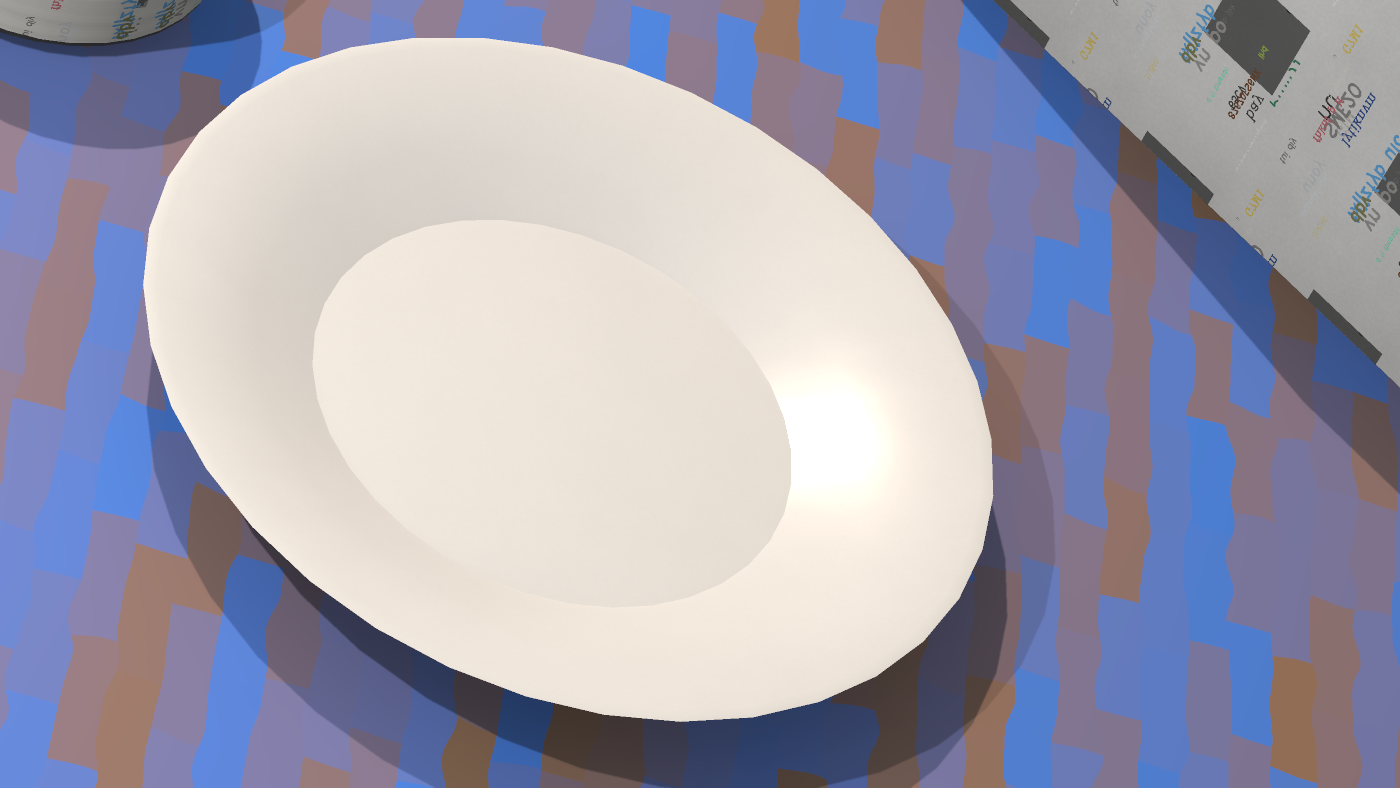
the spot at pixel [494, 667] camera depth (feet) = 3.9
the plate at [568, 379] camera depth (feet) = 4.2
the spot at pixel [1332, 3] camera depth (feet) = 4.4
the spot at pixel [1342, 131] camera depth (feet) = 4.4
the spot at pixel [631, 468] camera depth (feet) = 4.1
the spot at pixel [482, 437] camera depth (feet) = 4.1
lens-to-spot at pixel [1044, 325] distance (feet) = 4.4
